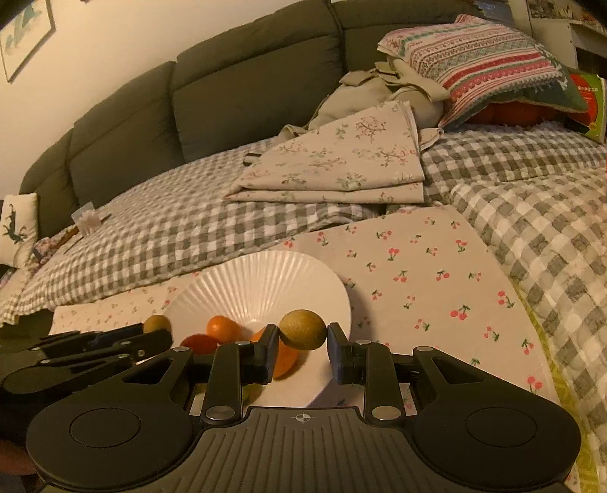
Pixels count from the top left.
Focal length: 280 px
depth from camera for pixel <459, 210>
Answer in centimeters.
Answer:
29.9 cm.
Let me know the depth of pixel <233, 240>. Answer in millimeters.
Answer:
392 mm.
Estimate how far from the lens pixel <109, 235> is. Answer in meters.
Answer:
0.495 m.
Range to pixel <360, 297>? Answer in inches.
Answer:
11.0 in.
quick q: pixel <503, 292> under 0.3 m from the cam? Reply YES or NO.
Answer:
YES.
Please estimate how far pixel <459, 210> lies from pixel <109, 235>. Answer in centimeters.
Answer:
62.7 cm.
